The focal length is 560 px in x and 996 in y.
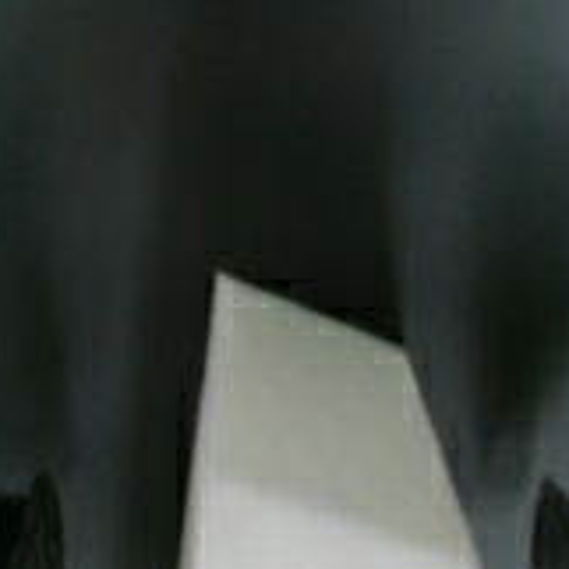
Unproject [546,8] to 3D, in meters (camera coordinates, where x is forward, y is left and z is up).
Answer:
(0.082, -0.038, 0.023)

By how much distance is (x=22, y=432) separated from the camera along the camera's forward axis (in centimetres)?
9.0

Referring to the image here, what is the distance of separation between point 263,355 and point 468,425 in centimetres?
4.0

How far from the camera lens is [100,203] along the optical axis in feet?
0.271

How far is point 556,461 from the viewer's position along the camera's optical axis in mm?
98

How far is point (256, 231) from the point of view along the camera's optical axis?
8.5 cm

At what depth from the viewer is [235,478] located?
0.060m

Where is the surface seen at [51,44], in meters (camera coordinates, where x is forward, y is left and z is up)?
(0.077, 0.033, 0.019)

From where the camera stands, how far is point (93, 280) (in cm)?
8.5

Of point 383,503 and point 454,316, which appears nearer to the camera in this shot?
point 383,503

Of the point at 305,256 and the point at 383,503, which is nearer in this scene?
the point at 383,503

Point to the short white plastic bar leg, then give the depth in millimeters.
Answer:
(309,475), 63 millimeters

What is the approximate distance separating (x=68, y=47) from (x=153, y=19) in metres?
0.012

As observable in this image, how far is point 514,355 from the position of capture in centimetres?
9.3

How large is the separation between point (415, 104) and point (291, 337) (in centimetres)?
2.7

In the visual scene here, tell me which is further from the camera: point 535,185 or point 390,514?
point 535,185

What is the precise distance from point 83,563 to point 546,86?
86 millimetres

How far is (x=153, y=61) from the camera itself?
0.259 feet
